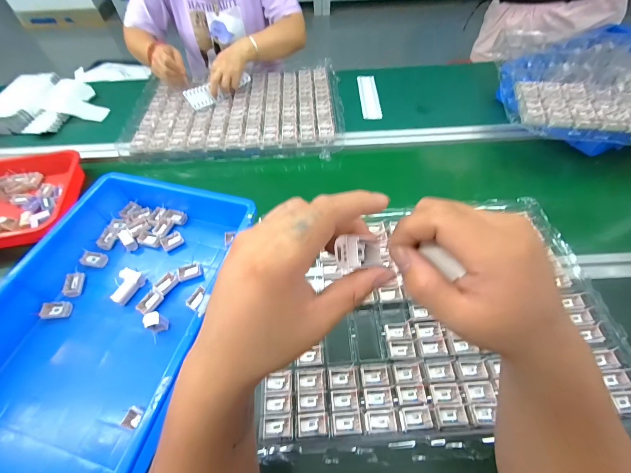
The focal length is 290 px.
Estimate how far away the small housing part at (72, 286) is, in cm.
45.6
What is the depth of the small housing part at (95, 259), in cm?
48.1
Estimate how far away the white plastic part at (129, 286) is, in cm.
44.8
